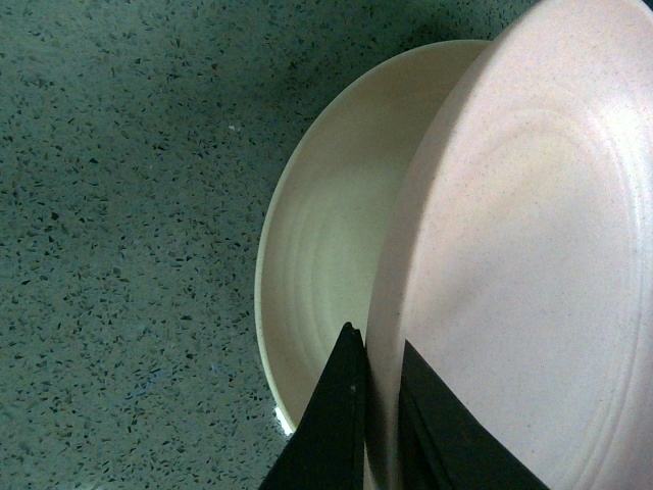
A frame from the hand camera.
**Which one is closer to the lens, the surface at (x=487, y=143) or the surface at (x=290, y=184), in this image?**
surface at (x=487, y=143)

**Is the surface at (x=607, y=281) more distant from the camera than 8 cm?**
Yes.

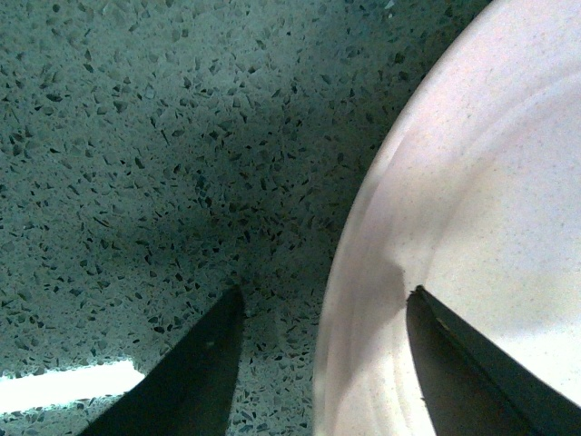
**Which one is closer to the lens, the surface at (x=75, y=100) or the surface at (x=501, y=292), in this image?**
surface at (x=75, y=100)

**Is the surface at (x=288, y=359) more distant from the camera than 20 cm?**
No.

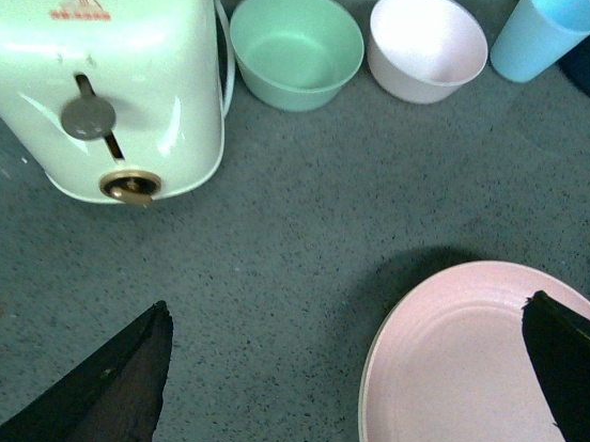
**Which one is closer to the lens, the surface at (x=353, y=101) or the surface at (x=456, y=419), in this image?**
surface at (x=456, y=419)

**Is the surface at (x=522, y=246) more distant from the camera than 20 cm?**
Yes.

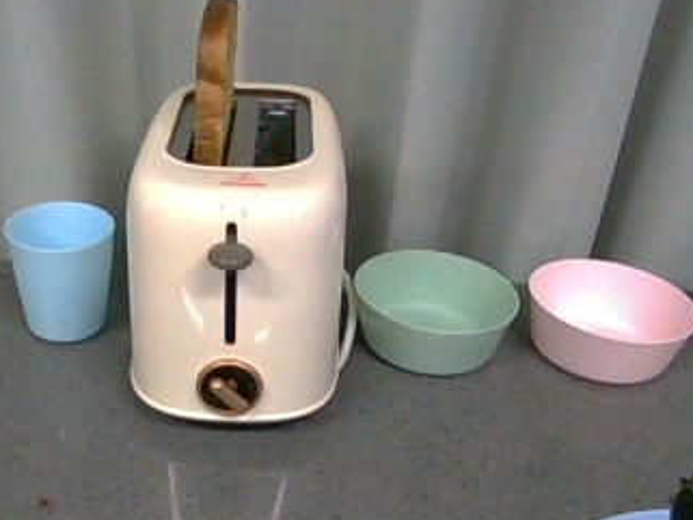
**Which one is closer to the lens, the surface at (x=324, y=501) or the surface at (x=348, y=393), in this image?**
surface at (x=324, y=501)

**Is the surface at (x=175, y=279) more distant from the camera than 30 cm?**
Yes.

